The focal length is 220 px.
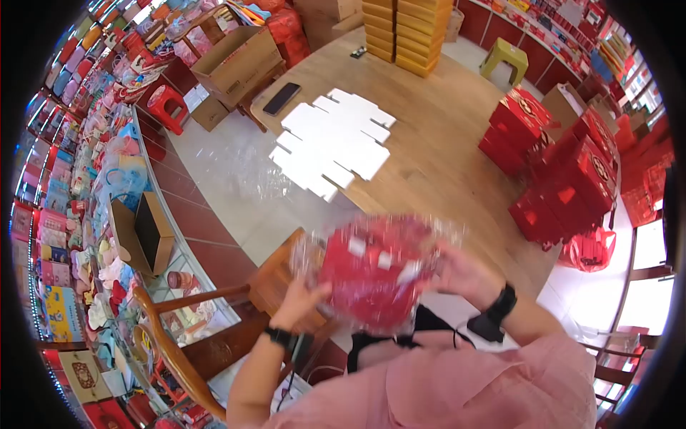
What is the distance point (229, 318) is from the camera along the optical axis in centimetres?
70.2

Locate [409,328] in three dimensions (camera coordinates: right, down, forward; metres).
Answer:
(0.147, 0.257, 0.446)

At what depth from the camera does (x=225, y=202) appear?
140.7cm

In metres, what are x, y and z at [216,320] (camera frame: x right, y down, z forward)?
(-0.557, 0.445, 0.754)

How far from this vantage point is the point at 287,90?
28.48 inches

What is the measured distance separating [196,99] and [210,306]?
1674mm

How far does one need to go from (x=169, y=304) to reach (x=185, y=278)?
0.380m

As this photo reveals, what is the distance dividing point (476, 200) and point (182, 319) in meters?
1.306

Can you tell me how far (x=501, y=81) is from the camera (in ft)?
4.196

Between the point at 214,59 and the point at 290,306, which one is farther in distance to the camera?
the point at 214,59

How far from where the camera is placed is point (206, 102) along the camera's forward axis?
58.43 inches

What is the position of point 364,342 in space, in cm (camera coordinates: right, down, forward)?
(5.1, 33.4, 51.7)

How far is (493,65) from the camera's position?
4.079 feet

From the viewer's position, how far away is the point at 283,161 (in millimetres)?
649

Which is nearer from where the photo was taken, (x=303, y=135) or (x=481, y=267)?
(x=481, y=267)

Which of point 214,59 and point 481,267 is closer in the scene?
point 481,267

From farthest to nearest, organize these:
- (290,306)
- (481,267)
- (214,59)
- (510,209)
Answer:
(214,59), (510,209), (290,306), (481,267)

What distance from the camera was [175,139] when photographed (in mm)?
1699

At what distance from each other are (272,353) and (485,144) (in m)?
0.793

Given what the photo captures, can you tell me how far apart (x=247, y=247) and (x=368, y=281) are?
124.2cm

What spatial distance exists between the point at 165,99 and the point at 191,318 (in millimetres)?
2013

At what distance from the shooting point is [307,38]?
141.0 centimetres

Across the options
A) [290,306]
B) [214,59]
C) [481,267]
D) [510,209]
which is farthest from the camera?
[214,59]
